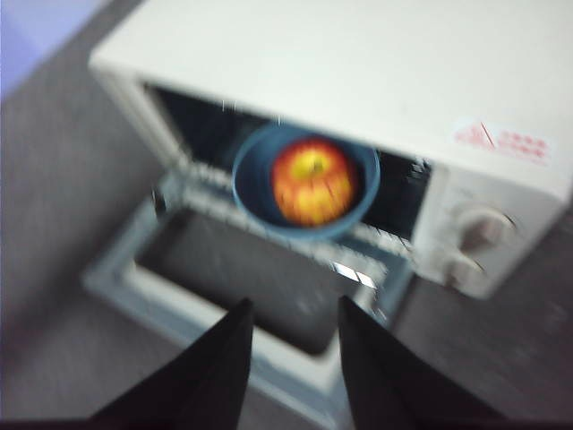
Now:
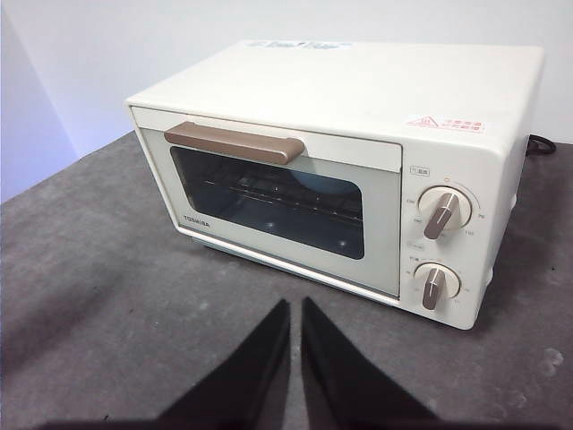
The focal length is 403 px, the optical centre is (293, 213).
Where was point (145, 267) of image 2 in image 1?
[146, 217]
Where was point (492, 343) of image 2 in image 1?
[501, 299]
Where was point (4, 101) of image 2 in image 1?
out of view
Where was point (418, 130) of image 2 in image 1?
[468, 151]
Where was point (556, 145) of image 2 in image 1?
out of view
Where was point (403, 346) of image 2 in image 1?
[416, 304]
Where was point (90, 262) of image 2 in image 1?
[85, 210]
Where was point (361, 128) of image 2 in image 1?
[398, 141]
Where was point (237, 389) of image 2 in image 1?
on the gripper
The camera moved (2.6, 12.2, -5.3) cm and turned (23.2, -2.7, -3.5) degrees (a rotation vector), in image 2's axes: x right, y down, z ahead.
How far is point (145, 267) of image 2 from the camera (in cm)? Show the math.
Same point in image 1: (146, 217)
Lens distortion: small
Corrected for the turn = (146, 217) rotated by (-23.2, 2.7, 3.5) degrees = (150, 379)
Disparity in y = 379 - 267 = 112 px
Pixels from centre = 379 - 213 = 166 px
Depth = (focal length × move down - pixels from centre × move ahead) / disparity = (403 × 12.2 - 166 × (-5.3)) / 112 = (4916.6 - (-879.8)) / 112 = 5796.4 / 112 = 51.8 cm
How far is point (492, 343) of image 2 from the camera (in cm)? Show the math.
Same point in image 1: (501, 299)
Lens distortion: small
Corrected for the turn = (501, 299) rotated by (-23.2, 2.7, 3.5) degrees = (560, 522)
Disparity in y = 522 - 343 = 179 px
Pixels from centre = 522 - 213 = 309 px
Depth = (focal length × move down - pixels from centre × move ahead) / disparity = (403 × 12.2 - 309 × (-5.3)) / 179 = (4916.6 - (-1637.7)) / 179 = 6554.3 / 179 = 36.6 cm
